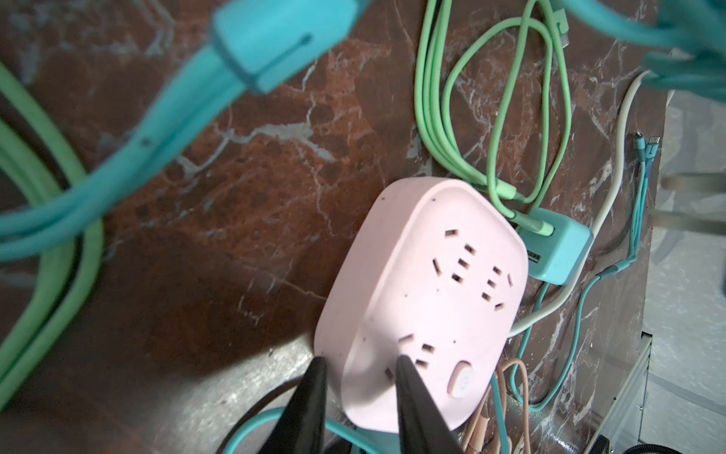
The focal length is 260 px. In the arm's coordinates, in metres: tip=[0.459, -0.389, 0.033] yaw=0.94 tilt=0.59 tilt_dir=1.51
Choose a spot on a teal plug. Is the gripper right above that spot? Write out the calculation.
Teal plug: pixel (556, 252)
Going straight down, the gripper lands at: (359, 373)
Gap right in the picture: about 0.138 m
Gap up in the picture: about 0.024 m
Picture right, in the arm's axes = (cos(yaw), sin(yaw)) = (cos(0.94), sin(0.94)) = (0.590, 0.808)
Picture up, in the arm's axes = (-sin(yaw), cos(yaw)) = (-0.808, 0.590)
Move = gap right * picture right + gap up * picture up = 0.138 * (0.590, 0.808) + 0.024 * (-0.808, 0.590) = (0.062, 0.126) m
New position = tip + move = (0.459, -0.389) + (0.062, 0.126) = (0.521, -0.263) m
Length of the move = sqrt(0.062^2 + 0.126^2) = 0.140 m
Lined up (within 0.02 m)? 0.140 >= 0.02, so no
